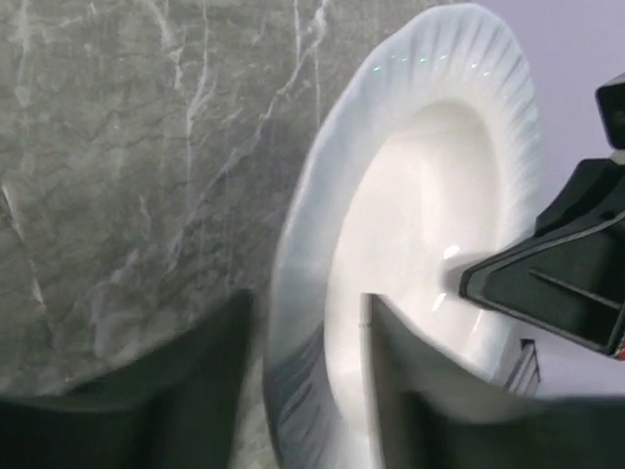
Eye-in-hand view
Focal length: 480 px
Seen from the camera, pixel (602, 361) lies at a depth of 0.690 metres.
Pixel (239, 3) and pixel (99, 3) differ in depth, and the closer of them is pixel (99, 3).
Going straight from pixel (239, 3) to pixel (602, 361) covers 0.705 metres.
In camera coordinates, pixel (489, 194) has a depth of 0.212 metres.
